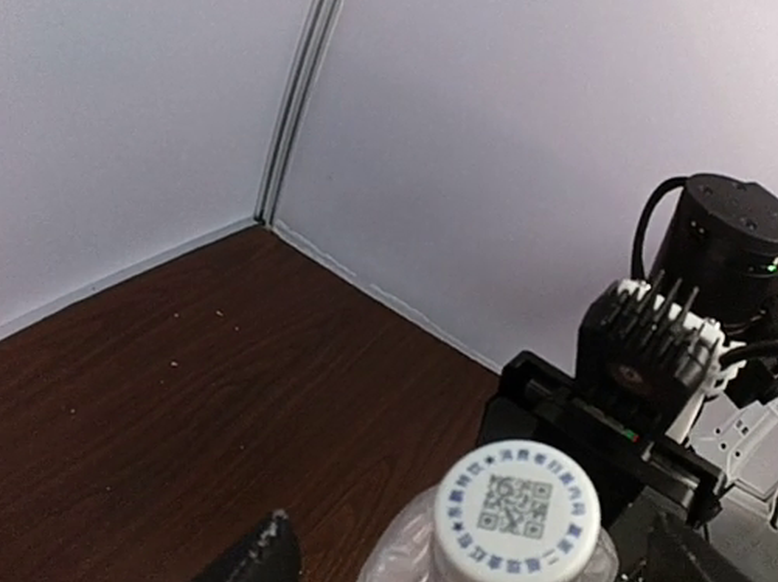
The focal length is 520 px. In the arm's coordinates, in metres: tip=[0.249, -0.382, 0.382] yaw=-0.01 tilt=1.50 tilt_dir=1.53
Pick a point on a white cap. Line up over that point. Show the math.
White cap: at (517, 503)
Going straight down, the gripper lands at: (472, 545)
Offset right in the image ≈ -0.001 m
Offset up in the image ≈ -0.004 m
Image right, in the arm's axes = (cos(yaw), sin(yaw)) = (cos(-0.01), sin(-0.01)) = (1.000, -0.010)
Image up, in the arm's axes = (-sin(yaw), cos(yaw)) = (0.010, 1.000)
Move = offset right * image right + offset up * image up = -0.001 * (1.000, -0.010) + (-0.004) * (0.010, 1.000) = (-0.001, -0.004) m
Target = tip + move = (0.249, -0.382) + (-0.001, -0.004) = (0.248, -0.386) m
Distance to move = sqrt((-0.001)^2 + (-0.004)^2) = 0.004 m
Already lined up (within 0.02 m)? 0.004 < 0.02, so yes
